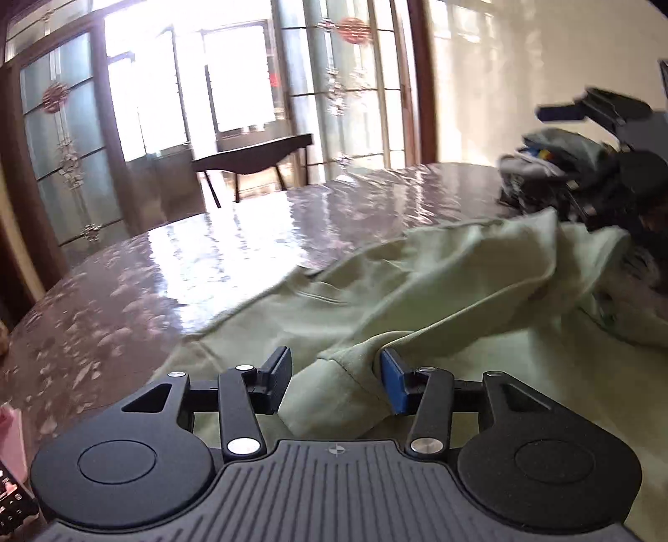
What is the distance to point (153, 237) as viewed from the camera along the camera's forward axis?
576mm

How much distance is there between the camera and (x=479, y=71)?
1.714 metres

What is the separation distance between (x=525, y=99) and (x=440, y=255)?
6.311ft

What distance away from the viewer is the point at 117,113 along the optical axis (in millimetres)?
1676

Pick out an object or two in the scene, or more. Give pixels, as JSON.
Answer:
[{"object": "green sweatshirt", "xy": [417, 292]}]

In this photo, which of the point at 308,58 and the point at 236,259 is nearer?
the point at 236,259

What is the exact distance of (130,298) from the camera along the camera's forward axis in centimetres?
37.4

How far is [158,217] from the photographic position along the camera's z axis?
6.942 feet

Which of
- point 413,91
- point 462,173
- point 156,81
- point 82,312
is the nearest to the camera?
point 82,312

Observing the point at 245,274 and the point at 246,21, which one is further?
the point at 246,21

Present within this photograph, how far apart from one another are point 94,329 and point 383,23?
2.844 m

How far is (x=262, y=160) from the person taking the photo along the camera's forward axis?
1.136 m

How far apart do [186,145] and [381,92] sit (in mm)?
1611

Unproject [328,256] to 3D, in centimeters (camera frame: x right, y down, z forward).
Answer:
(-0.9, -2.6, 40.2)

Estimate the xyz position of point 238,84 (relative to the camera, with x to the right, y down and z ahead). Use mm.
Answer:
(-723, -1437, 1939)

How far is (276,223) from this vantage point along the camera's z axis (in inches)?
20.67

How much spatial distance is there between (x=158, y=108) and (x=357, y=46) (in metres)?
1.622

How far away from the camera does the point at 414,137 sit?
8.228 feet
